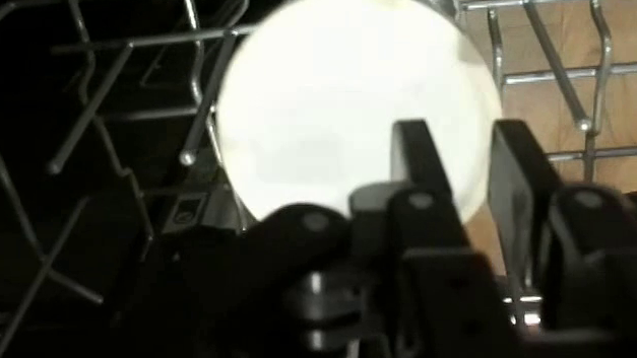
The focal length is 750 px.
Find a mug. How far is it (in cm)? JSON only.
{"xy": [358, 61], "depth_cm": 19.0}
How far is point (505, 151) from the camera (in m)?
0.16
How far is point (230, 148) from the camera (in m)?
0.20
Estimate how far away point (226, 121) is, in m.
0.20
